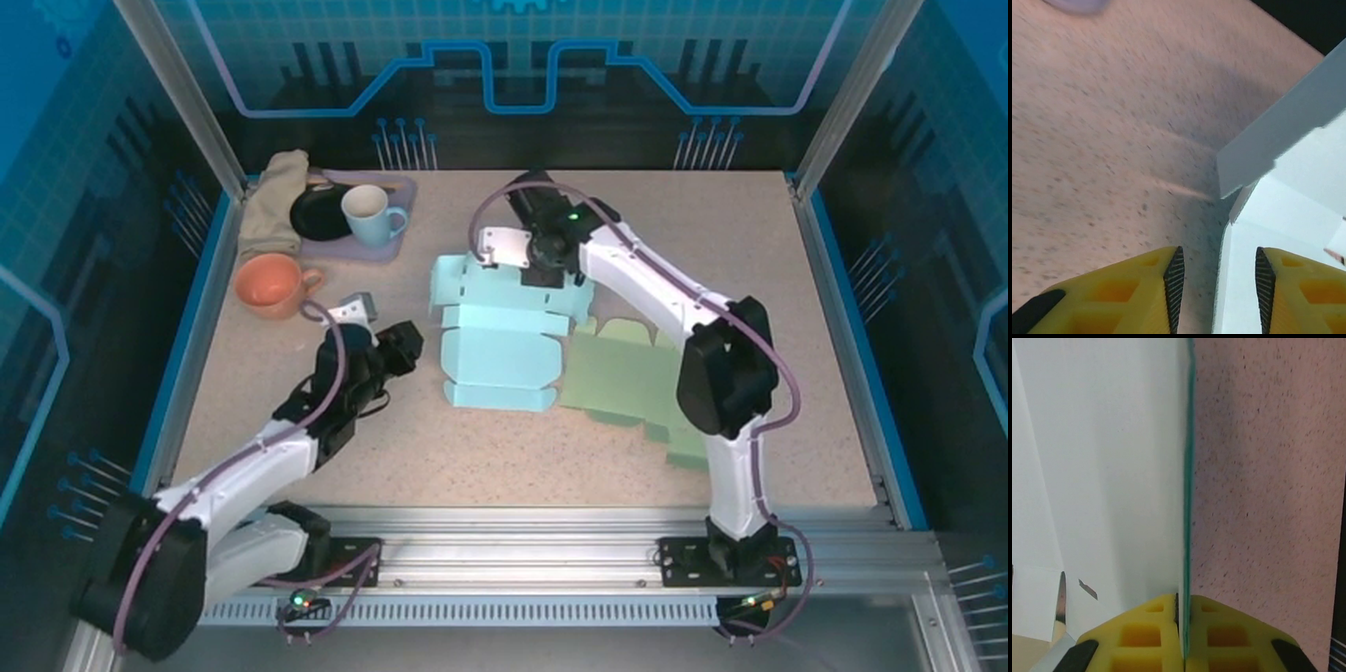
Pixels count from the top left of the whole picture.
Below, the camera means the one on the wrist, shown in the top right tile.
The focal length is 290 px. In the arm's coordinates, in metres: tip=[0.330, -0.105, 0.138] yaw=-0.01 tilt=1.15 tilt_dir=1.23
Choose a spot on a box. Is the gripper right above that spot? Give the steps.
Box: at (1312, 179)
Going straight down, the gripper lands at: (1102, 297)
Error right in the image ~ 0.135 m
Error up in the image ~ 0.096 m
Image right, in the arm's axes = (cos(yaw), sin(yaw)) = (cos(-0.01), sin(-0.01)) = (1.000, -0.010)
Image up, in the arm's axes = (-sin(yaw), cos(yaw)) = (0.010, 1.000)
Move = error right * image right + error up * image up = 0.135 * (1.000, -0.010) + 0.096 * (0.010, 1.000) = (0.136, 0.095) m
Goal = tip + move = (0.330, -0.105) + (0.136, 0.095) = (0.466, -0.010) m
Distance to move = sqrt(0.136**2 + 0.095**2) = 0.166 m
Lined up (within 0.02 m)? 0.166 >= 0.02, so no
